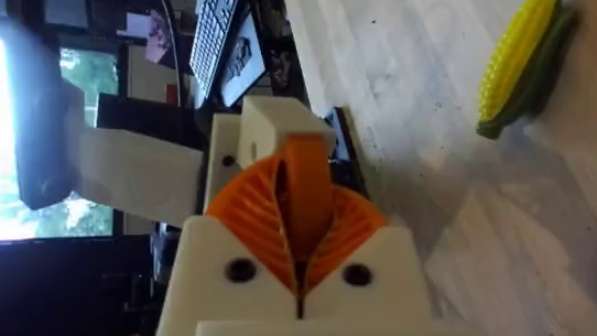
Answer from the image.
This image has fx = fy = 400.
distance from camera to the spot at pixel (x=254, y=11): 787 millimetres
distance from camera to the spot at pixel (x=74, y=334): 1613 millimetres
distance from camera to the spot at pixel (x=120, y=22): 1847 millimetres
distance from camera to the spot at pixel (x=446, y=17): 335 millimetres
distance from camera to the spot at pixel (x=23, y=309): 1586 millimetres
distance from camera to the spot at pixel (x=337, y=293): 133 millimetres
